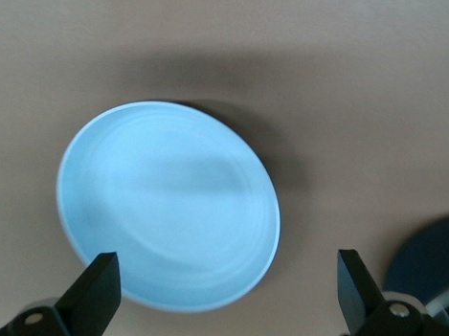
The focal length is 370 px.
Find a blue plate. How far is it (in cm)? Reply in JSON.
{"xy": [162, 188], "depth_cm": 33.9}
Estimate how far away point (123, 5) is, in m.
0.306
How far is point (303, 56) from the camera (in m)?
0.294
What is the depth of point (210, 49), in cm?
30.4
